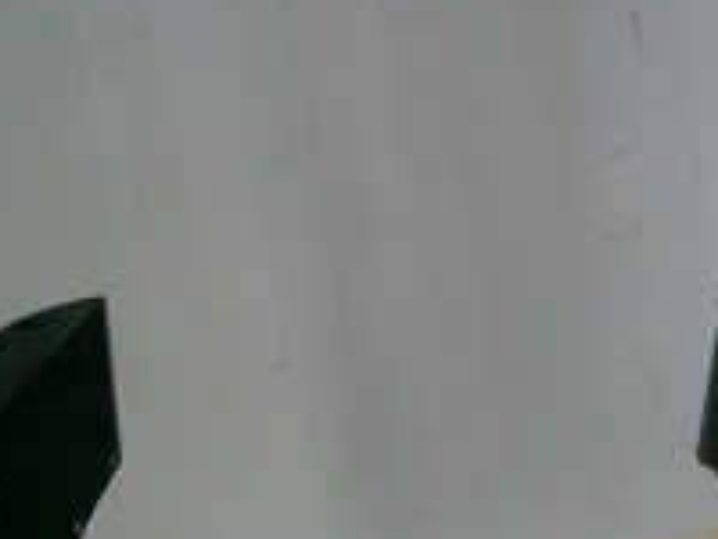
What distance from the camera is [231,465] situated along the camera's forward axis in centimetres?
26.1

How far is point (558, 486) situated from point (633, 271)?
0.081 m

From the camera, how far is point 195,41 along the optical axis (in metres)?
0.239

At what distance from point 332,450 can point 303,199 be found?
8.6cm

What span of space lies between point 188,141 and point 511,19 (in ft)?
0.357

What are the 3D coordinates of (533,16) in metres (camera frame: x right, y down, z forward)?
(0.055, -0.080, 0.251)

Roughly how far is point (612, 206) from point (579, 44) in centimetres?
5.4

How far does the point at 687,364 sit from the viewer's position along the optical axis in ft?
0.912

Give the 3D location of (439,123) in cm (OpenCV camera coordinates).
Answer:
(2.6, -4.6, 25.3)

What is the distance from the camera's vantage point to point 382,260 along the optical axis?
0.844 ft

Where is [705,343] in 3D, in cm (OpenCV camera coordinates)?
(12.2, 2.6, 27.8)

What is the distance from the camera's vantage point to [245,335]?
0.255 metres

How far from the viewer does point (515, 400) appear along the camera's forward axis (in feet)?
0.889

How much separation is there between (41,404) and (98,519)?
7.89 inches

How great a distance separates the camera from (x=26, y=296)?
0.244 m

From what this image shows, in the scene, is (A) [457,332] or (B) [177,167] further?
(A) [457,332]

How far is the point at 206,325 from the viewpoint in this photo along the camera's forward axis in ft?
0.830

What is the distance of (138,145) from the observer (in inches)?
9.50

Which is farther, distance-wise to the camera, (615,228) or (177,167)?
(615,228)

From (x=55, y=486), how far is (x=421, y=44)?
19.8 cm
